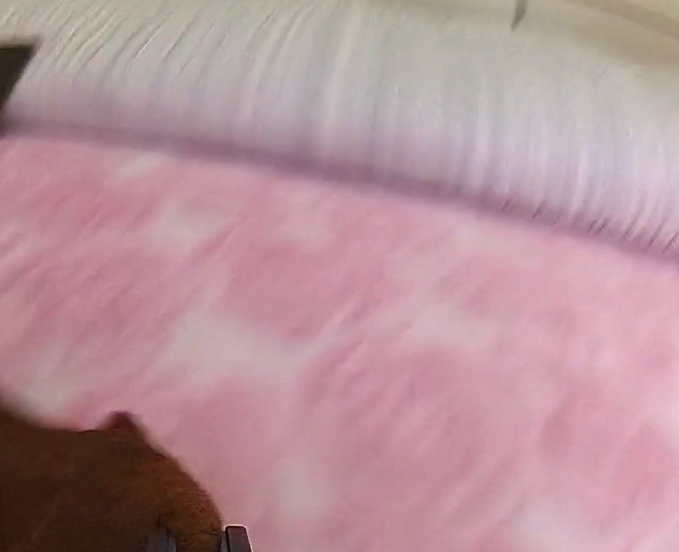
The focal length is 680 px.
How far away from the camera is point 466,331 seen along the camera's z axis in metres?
0.42

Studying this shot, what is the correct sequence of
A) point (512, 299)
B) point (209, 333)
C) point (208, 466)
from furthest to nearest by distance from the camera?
1. point (512, 299)
2. point (209, 333)
3. point (208, 466)

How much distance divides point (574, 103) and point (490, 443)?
1.254 feet

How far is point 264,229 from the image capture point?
0.49m

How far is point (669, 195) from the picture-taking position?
566mm

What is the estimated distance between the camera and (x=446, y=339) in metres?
0.41

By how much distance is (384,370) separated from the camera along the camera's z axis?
368mm

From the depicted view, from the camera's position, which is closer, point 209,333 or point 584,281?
point 209,333

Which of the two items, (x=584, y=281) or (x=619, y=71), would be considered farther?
(x=619, y=71)

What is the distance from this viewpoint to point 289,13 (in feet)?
2.19

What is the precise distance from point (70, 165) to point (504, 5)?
1505 millimetres

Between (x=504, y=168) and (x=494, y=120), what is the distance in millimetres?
43

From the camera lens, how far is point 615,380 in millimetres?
405

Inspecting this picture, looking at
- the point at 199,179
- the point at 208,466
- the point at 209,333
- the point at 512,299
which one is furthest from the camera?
the point at 199,179

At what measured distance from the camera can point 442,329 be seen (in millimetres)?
414

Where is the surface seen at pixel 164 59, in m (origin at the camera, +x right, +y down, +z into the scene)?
(-0.157, -0.211, 0.610)

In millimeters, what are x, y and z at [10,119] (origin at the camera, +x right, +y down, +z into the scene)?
(-323, -171, 619)

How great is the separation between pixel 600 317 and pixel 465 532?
0.25 metres

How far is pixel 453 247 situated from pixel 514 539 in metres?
0.28

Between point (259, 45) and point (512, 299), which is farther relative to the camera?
point (259, 45)

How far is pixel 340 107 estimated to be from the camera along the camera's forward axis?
582mm

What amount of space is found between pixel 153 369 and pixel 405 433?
0.436 ft

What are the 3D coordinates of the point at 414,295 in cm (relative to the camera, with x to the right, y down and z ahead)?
(4.9, 1.2, 44.6)
